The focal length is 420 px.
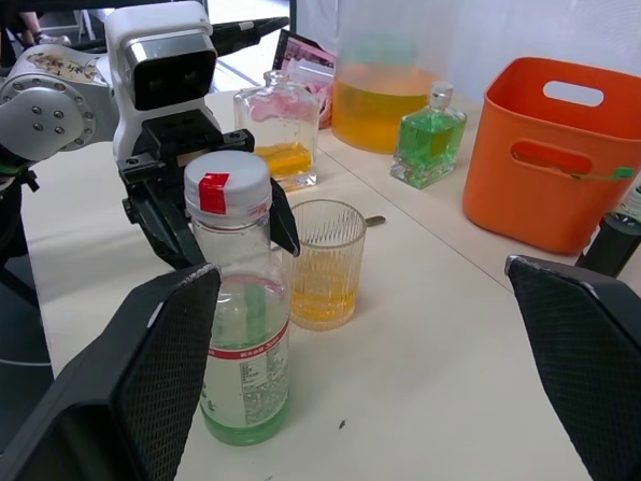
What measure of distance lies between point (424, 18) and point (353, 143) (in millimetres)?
196

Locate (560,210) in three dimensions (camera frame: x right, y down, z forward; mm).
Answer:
(251, -32, 434)

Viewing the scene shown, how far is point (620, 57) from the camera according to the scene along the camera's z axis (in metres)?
0.714

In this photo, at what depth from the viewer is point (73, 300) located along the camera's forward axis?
1.208 ft

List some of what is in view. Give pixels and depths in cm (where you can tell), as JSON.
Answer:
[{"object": "square bottle", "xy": [275, 128], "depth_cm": 49.6}, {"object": "little yellow-orange liquid", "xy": [323, 299], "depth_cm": 34.4}, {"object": "glass", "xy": [328, 260]}]

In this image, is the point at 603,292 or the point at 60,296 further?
the point at 60,296

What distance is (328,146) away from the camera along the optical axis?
25.80 inches

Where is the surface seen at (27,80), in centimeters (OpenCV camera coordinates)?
(-18.7, -10.2, 26.7)

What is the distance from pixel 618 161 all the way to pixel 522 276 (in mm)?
381

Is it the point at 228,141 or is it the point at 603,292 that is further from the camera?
the point at 228,141

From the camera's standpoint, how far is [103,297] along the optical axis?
37.5 centimetres

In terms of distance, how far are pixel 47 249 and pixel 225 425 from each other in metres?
0.280

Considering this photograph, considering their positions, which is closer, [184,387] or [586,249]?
[184,387]

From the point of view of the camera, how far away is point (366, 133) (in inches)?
25.03

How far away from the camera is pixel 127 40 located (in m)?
0.195

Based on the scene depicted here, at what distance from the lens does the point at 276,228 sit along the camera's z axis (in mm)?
239

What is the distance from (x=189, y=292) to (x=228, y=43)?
0.739ft

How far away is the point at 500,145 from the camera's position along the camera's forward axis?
43.6 cm
